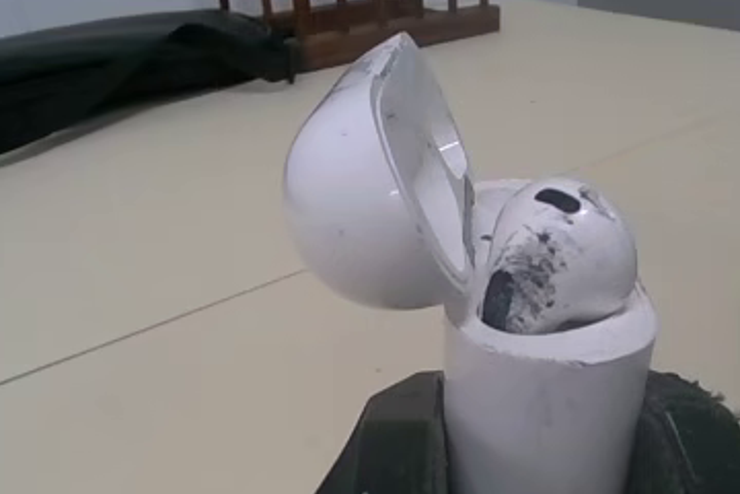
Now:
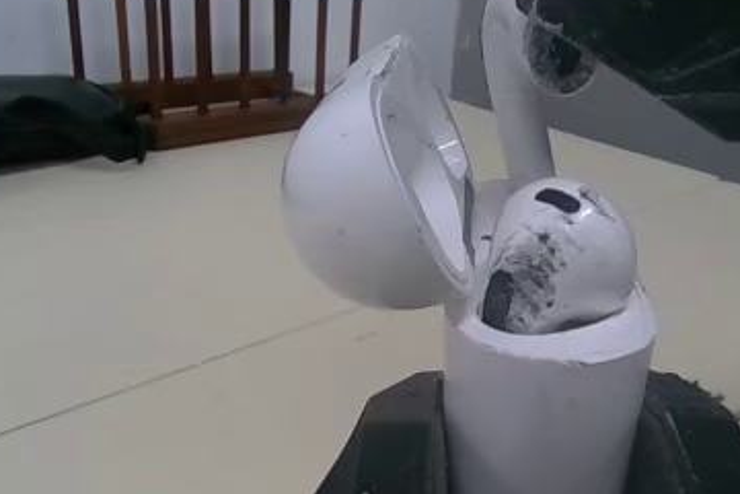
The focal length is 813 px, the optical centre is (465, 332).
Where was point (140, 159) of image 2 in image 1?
[291, 80]
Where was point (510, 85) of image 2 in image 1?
moved
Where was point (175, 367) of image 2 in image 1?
hidden
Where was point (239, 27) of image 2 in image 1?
out of view
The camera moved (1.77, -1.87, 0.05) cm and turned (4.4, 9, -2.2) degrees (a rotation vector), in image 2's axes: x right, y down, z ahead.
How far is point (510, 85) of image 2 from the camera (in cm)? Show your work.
In image 1: it moved, so can't triangulate
Depth ≈ 7.9 cm
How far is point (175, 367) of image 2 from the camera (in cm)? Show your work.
In image 1: hidden, so can't triangulate
Depth ≈ 28.6 cm
